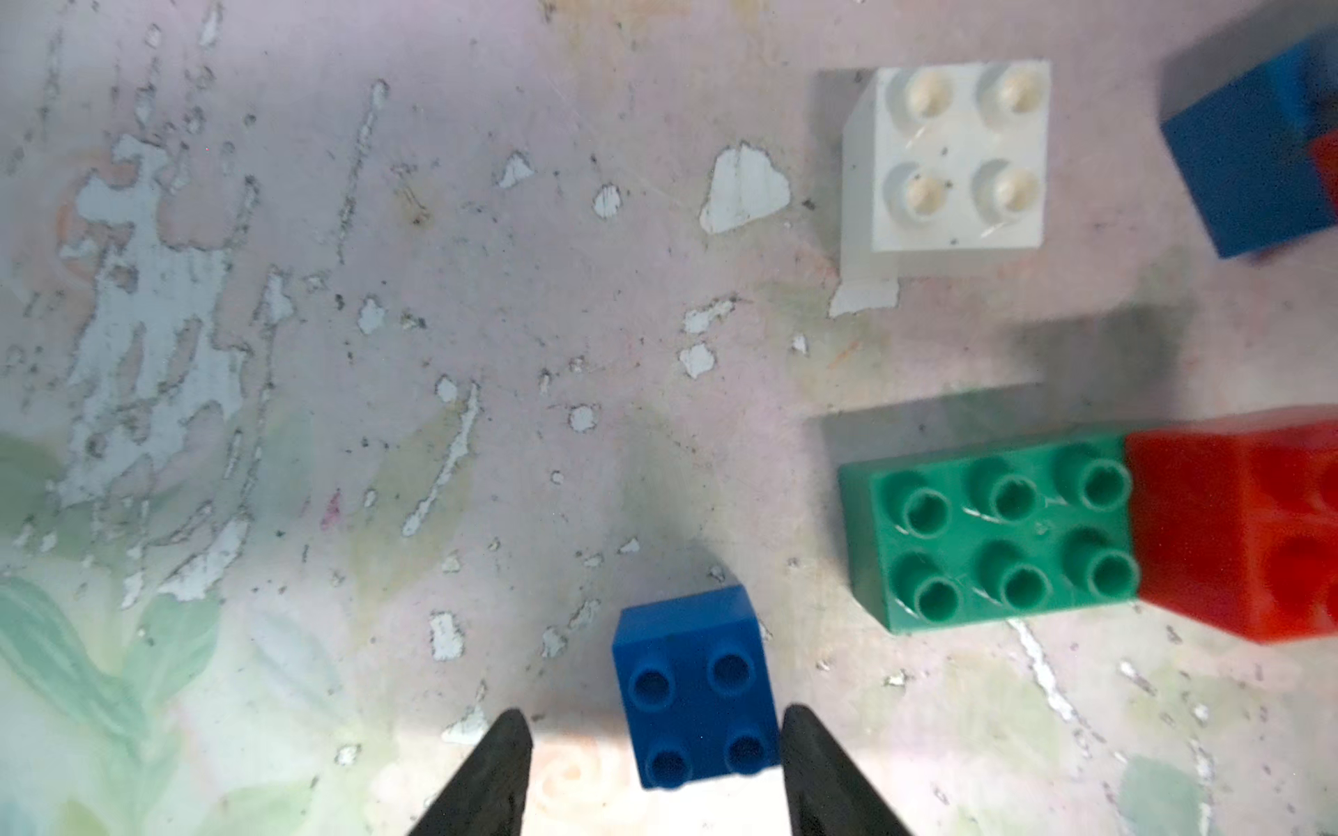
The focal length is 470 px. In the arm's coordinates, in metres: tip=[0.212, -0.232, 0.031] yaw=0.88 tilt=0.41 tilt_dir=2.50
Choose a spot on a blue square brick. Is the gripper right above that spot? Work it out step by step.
Blue square brick: pixel (692, 688)
Going straight down, the gripper lands at: (655, 714)
Gap right in the picture ~ 0.007 m
Gap up in the picture ~ 0.006 m
Picture right, in the arm's axes = (cos(yaw), sin(yaw)) = (cos(0.88), sin(0.88)) = (0.637, 0.771)
Picture up, in the arm's axes = (-sin(yaw), cos(yaw)) = (-0.771, 0.637)
Move = gap right * picture right + gap up * picture up = 0.007 * (0.637, 0.771) + 0.006 * (-0.771, 0.637) = (0.000, 0.009) m
Target = tip + move = (0.212, -0.232) + (0.000, 0.009) = (0.212, -0.223) m
Distance to move = sqrt(0.000**2 + 0.009**2) = 0.009 m
Lined up (within 0.02 m)? 0.009 < 0.02, so yes
